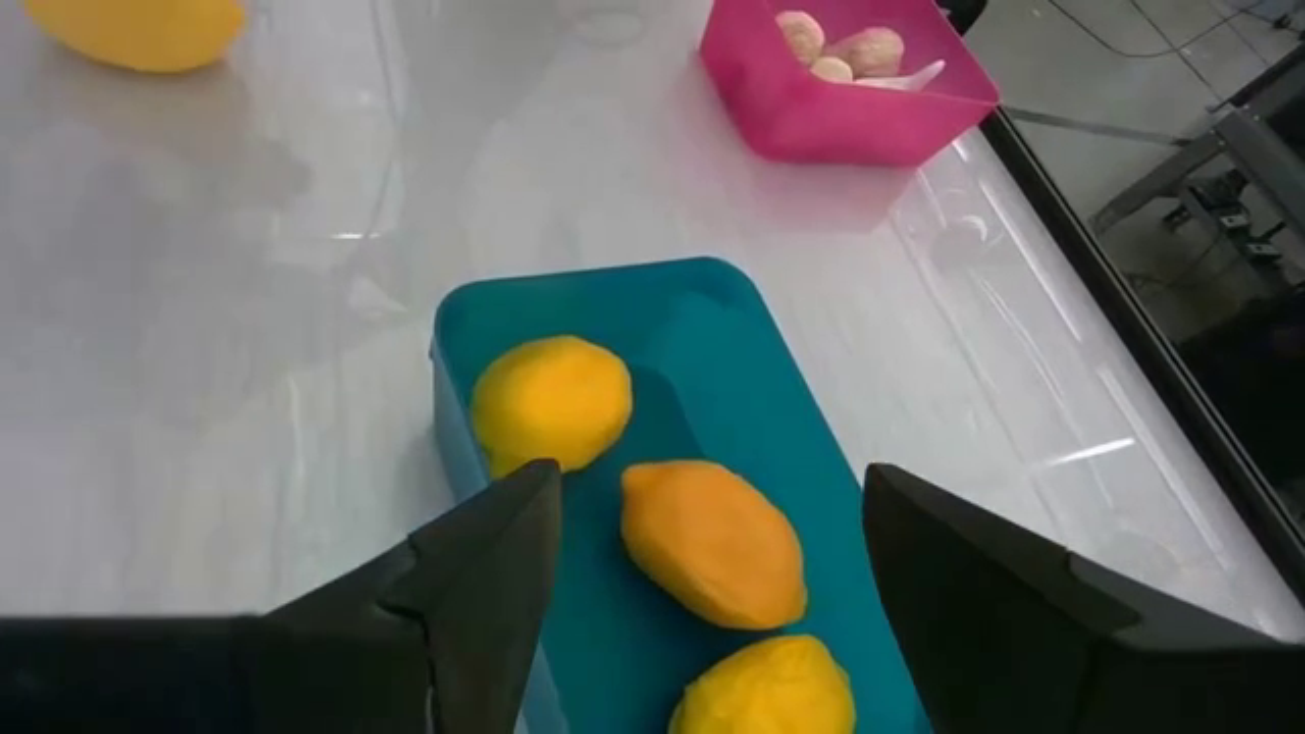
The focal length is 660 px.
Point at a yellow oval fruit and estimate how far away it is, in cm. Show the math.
Pixel: (771, 692)
Opposite edges: (692, 684), (847, 684)
Apparent size = 847 - 692 = 155 px
True size ≈ 5.3 cm
Distance from the camera = focal length × true size / apparent size = 660 × 5.3 / 155 = 22.6 cm
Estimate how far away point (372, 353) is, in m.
0.258
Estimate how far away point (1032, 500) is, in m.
0.370
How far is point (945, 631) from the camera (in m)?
0.083
